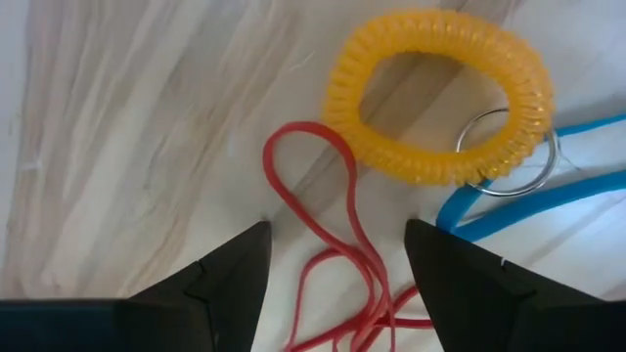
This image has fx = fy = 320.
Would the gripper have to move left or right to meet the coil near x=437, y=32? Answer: right
